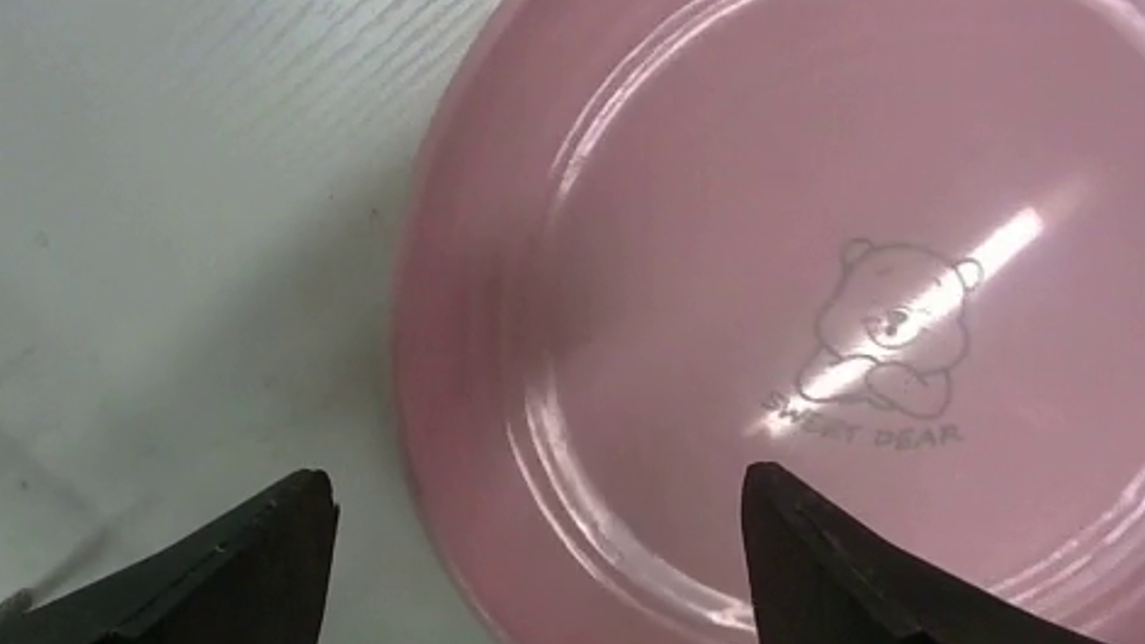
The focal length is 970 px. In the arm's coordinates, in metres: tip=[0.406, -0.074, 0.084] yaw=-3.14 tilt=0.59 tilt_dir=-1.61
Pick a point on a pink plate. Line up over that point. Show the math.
Pink plate: at (883, 258)
Going straight down, the gripper lands at: (539, 394)
Offset right in the picture ≈ 0.069 m
Offset up in the picture ≈ 0.026 m
Picture right, in the arm's axes = (cos(yaw), sin(yaw)) = (cos(-3.14), sin(-3.14)) = (-1.000, -0.002)
Picture up, in the arm's axes = (-sin(yaw), cos(yaw)) = (0.002, -1.000)
Move = offset right × picture right + offset up × picture up = 0.069 × (-1.000, -0.002) + 0.026 × (0.002, -1.000) = (-0.069, -0.026) m
Goal = tip + move = (0.406, -0.074) + (-0.069, -0.026) = (0.337, -0.100) m
Distance to move = √((-0.069)² + (-0.026)²) = 0.074 m
Already lined up (within 0.02 m)? 0.074 ≥ 0.02, so no
